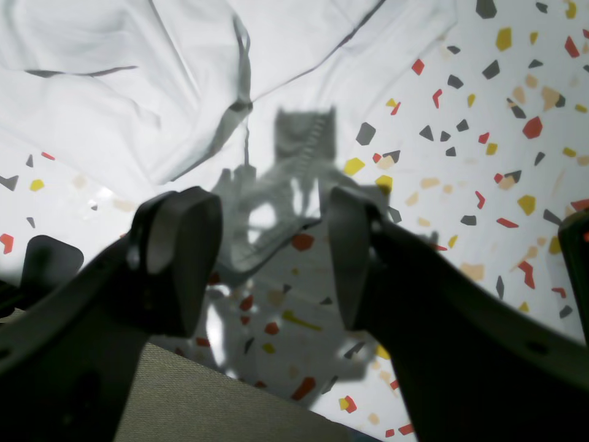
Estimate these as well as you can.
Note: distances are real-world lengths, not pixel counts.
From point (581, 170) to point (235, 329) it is 27.4 centimetres.
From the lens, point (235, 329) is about 23.8 centimetres away.
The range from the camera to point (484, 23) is 24.0 centimetres.
